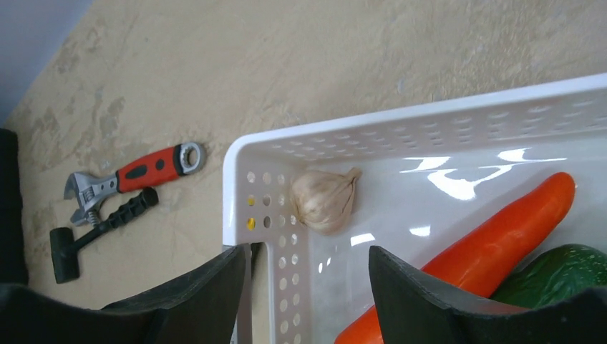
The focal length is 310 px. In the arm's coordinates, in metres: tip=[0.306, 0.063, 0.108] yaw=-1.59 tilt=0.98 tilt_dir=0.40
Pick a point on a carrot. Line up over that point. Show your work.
Carrot: pixel (473, 265)
Where the gripper would land: (371, 239)
Gap right in the picture ≈ 0.068 m
Gap up in the picture ≈ -0.011 m
Picture right, in the arm's axes = (cos(yaw), sin(yaw)) = (cos(-1.59), sin(-1.59)) = (-0.019, -1.000)
Picture up, in the arm's axes = (-sin(yaw), cos(yaw)) = (1.000, -0.019)
Move = gap right × picture right + gap up × picture up = 0.068 × (-0.019, -1.000) + (-0.011) × (1.000, -0.019) = (-0.012, -0.068) m
Goal = tip + move = (0.306, 0.063) + (-0.012, -0.068) = (0.294, -0.005) m
Length of the move = √((-0.012)² + (-0.068)²) = 0.069 m
Already lined up (within 0.02 m)? 0.069 ≥ 0.02, so no
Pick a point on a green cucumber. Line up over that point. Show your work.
Green cucumber: pixel (567, 270)
Where the gripper would land: (371, 239)
Gap right in the picture ≈ 0.108 m
Gap up in the picture ≈ -0.010 m
Picture right, in the arm's axes = (cos(yaw), sin(yaw)) = (cos(-1.59), sin(-1.59)) = (-0.019, -1.000)
Picture up, in the arm's axes = (-sin(yaw), cos(yaw)) = (1.000, -0.019)
Move = gap right × picture right + gap up × picture up = 0.108 × (-0.019, -1.000) + (-0.010) × (1.000, -0.019) = (-0.012, -0.108) m
Goal = tip + move = (0.306, 0.063) + (-0.012, -0.108) = (0.294, -0.045) m
Length of the move = √((-0.012)² + (-0.108)²) = 0.109 m
Already lined up (within 0.02 m)? 0.109 ≥ 0.02, so no
